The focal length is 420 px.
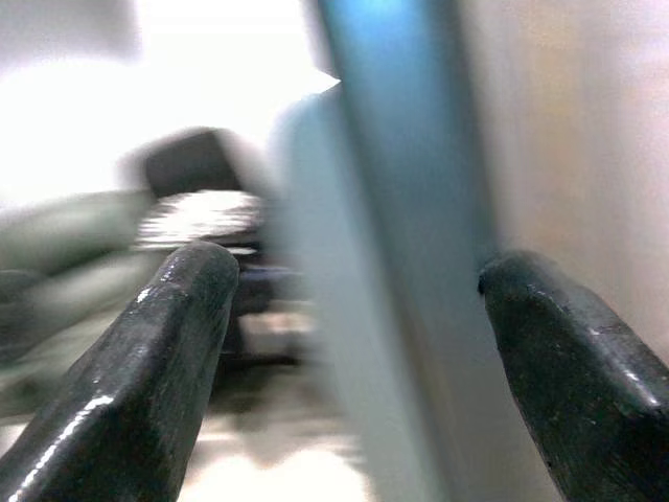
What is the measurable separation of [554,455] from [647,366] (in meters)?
0.024

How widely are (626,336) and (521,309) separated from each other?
0.053ft

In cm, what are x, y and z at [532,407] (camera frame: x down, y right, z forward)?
(3.0, 3.8, 7.8)

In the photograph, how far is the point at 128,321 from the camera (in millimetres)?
68

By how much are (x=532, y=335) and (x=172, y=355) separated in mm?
62

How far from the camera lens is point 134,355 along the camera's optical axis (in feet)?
0.197

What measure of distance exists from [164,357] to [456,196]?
7.5 cm

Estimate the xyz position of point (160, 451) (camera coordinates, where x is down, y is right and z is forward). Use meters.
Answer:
(0.030, -0.025, 0.061)

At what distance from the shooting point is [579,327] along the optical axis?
0.217 feet

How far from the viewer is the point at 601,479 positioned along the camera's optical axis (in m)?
0.065

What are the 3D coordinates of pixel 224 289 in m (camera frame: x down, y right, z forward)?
(0.009, -0.023, 0.089)

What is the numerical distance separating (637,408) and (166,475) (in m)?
0.069

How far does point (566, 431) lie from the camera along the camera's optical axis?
69 millimetres

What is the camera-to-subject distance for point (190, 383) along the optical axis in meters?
0.069

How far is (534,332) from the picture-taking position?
0.075 m

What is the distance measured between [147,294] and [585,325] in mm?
75

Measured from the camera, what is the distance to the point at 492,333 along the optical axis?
9.9 cm

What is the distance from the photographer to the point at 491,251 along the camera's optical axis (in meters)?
0.102
